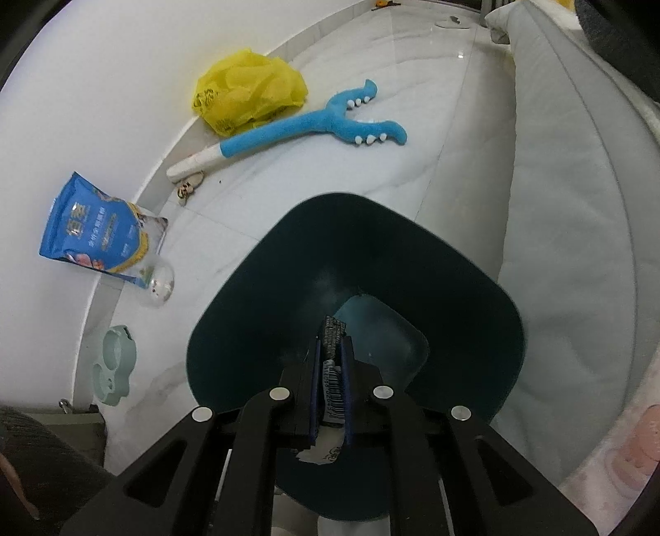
Not the pixel distance, the real one: how far is the crinkled black wrapper seen at [333, 330] from the dark teal bin seen at [474, 289] (cm)? Digits only. 12.0
In the actual world, pixel [371, 374] is how far from pixel [345, 297] (cm)? Digits only. 35.2
Verify: the crinkled black wrapper seen at [333, 330] has smaller depth from the camera than the dark teal bin seen at [474, 289]. Reply YES or NO. YES.
I'd like the distance from the camera to pixel [367, 432]. [cm] Digits only. 6.5
From where the camera sits, does pixel [345, 297] lie nearer than pixel [254, 193]? Reply YES or NO. YES.
Depth estimate for pixel [375, 130], please. [cm] Digits only. 51.7
How much is the distance from pixel [367, 432] to pixel [470, 167] (cm)? Digits only. 60.1
How far is pixel [470, 167] from where the picture was taken (cm)? Digits only. 48.0
